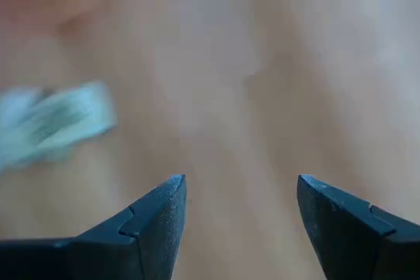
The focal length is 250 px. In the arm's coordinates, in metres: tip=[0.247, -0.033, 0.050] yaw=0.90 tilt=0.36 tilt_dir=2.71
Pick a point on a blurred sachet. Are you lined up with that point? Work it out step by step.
Blurred sachet: pixel (40, 128)
Where the gripper would land: (244, 167)
Error right in the picture ≈ -0.131 m
Error up in the picture ≈ 0.026 m
Picture right, in the arm's axes = (cos(yaw), sin(yaw)) = (cos(0.90), sin(0.90)) = (0.622, 0.783)
Picture up, in the arm's axes = (-sin(yaw), cos(yaw)) = (-0.783, 0.622)
Move = error right * picture right + error up * picture up = -0.131 * (0.622, 0.783) + 0.026 * (-0.783, 0.622) = (-0.102, -0.086) m
Goal = tip + move = (0.247, -0.033) + (-0.102, -0.086) = (0.145, -0.119) m
Length of the move = sqrt((-0.102)^2 + (-0.086)^2) = 0.133 m
Lined up (within 0.02 m)? 0.133 >= 0.02, so no
